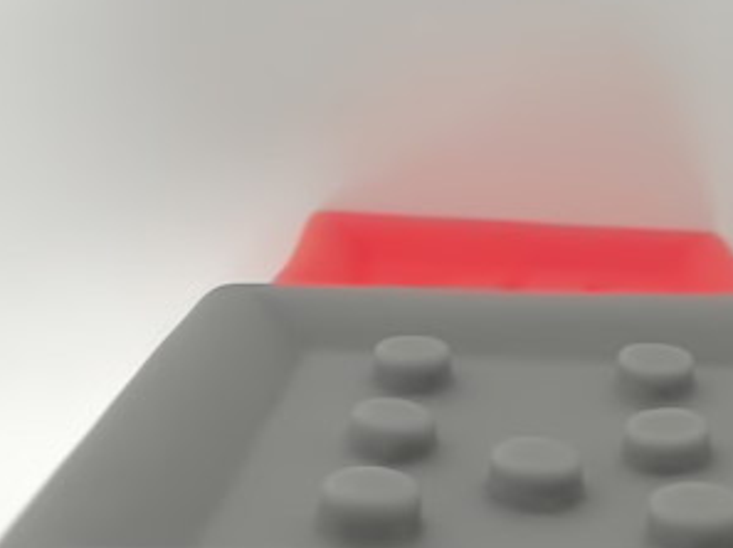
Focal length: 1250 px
Quick sanity check: the spot at pixel (410, 302) more than 0.2 m out from the camera?
Answer: no
How far does the spot at pixel (499, 90) lie from the point of view of this shot in m? Use a full sentence.
Answer: The distance from the camera to the spot at pixel (499, 90) comes out to 0.158 m.
What distance separates the spot at pixel (534, 169) from the camera in m? Use a full sentence.
Answer: In camera coordinates, the spot at pixel (534, 169) has a depth of 0.160 m.
From the camera's point of view, how much farther is the spot at pixel (657, 80) than the spot at pixel (203, 457) in m? Use a full sentence.
Answer: With the spot at pixel (203, 457) set to zero depth, the spot at pixel (657, 80) sits at 0.074 m.
Report the depth value at the spot at pixel (248, 519). Report lengths in m. Use a full sentence.
Answer: The image puts the spot at pixel (248, 519) at a depth of 0.074 m.
